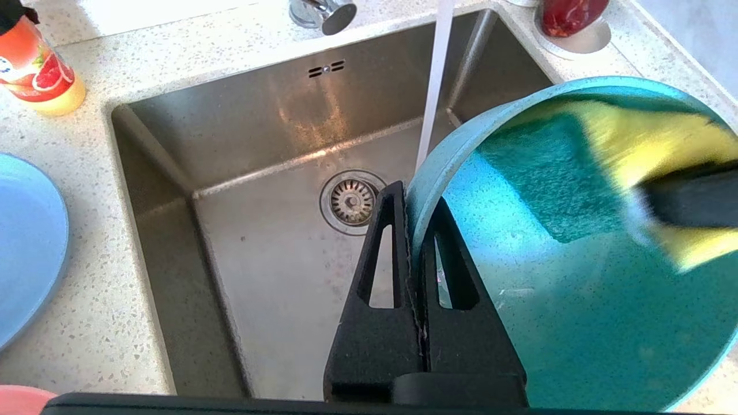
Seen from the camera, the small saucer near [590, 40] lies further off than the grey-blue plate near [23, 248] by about 16.7 cm.
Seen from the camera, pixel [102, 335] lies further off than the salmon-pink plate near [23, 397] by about 4.2 cm.
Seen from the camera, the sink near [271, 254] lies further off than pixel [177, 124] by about 10.5 cm.
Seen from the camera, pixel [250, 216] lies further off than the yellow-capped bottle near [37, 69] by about 25.8 cm.
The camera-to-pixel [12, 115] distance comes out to 37.7 cm.
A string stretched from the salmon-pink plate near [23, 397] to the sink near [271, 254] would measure 33.6 cm.
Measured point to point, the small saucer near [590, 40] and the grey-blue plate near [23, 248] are 64.2 cm apart.
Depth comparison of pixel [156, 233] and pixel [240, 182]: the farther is pixel [240, 182].
